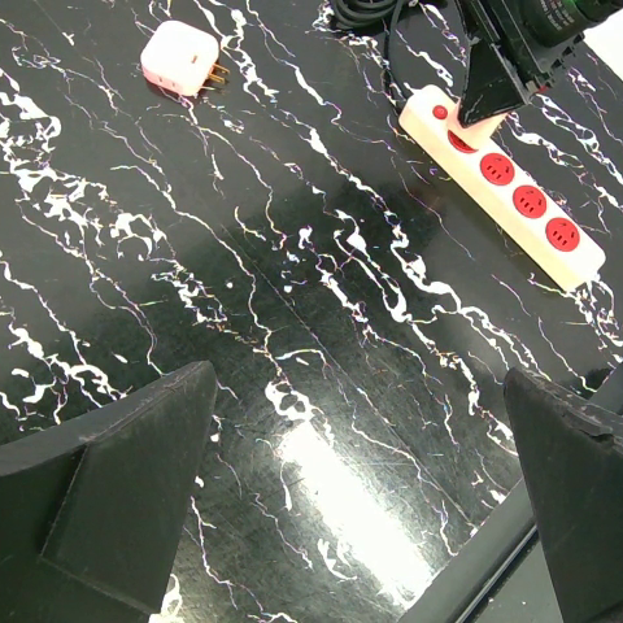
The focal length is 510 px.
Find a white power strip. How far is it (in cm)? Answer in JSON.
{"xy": [496, 182], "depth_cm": 48.8}
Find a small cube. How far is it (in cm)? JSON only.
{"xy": [178, 57], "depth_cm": 46.1}
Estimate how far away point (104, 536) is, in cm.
8.7
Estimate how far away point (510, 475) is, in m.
0.434
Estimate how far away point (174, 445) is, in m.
0.118
